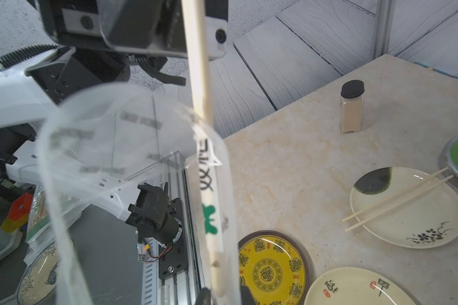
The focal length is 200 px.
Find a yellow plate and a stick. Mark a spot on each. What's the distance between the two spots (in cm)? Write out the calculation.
Yellow plate: at (272, 260), depth: about 38.4 cm
Stick: at (361, 223), depth: about 35.2 cm
Gap across the image: about 16.3 cm
Depth gap = 38.4 - 35.2 = 3.2 cm
Distance = sqrt(gap across the image^2 + depth gap^2) = sqrt(16.3^2 + 3.2^2) = 16.6 cm
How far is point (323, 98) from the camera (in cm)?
59.9
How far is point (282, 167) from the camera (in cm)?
50.6
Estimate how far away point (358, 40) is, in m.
0.609
